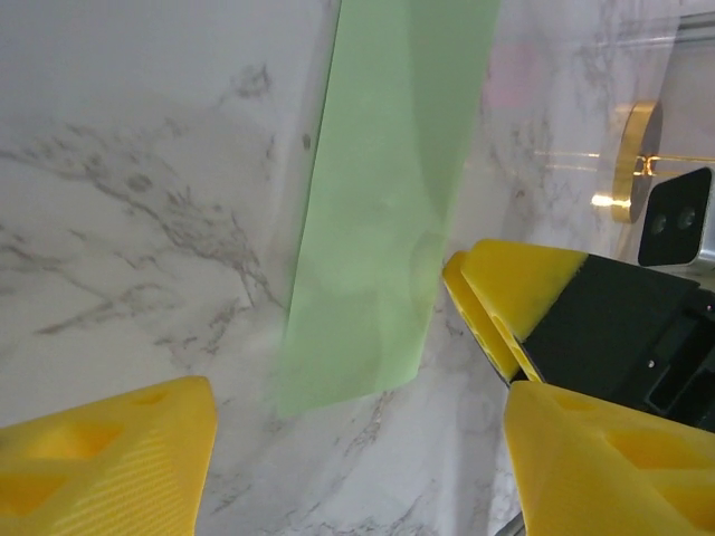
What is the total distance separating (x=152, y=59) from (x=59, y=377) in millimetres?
80

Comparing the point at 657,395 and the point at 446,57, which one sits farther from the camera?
the point at 446,57

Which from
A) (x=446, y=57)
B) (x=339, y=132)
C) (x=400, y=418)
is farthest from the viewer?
(x=400, y=418)

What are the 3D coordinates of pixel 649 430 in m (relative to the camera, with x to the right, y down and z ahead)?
(0.046, 0.026, 0.068)

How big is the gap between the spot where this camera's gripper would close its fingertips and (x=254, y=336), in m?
0.06

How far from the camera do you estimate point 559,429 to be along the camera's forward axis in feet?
0.23

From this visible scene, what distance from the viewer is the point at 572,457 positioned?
66mm

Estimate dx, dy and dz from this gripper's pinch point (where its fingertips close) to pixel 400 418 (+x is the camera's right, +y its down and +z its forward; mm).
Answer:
(23, 54, 144)

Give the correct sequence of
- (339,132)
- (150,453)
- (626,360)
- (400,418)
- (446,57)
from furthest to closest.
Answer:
(400,418) > (446,57) > (339,132) > (626,360) > (150,453)

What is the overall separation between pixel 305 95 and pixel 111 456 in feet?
0.38

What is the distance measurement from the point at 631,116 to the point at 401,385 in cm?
47.6

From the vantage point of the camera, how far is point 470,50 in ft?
0.70

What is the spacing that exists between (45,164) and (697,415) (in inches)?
7.31

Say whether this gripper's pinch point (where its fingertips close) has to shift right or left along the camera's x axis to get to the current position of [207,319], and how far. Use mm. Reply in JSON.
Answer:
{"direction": "left", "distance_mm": 46}

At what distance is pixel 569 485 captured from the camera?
0.07m

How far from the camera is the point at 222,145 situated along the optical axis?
123 mm

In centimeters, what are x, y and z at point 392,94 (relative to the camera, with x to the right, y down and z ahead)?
(1.5, -6.9, 17.5)

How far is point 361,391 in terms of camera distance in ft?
0.67

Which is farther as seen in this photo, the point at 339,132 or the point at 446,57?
the point at 446,57

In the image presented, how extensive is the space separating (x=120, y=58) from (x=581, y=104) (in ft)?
1.21

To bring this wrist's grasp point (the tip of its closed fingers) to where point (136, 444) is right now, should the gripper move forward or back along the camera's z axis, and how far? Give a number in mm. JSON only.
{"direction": "back", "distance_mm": 31}

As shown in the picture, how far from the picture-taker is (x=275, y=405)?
0.16m

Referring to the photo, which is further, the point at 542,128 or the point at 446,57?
the point at 542,128

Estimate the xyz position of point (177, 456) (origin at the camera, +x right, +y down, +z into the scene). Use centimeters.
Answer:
(-3.2, 3.4, 7.6)

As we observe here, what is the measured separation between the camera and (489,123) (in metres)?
0.24

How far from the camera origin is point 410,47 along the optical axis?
177 mm

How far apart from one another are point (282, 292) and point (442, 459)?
0.21m
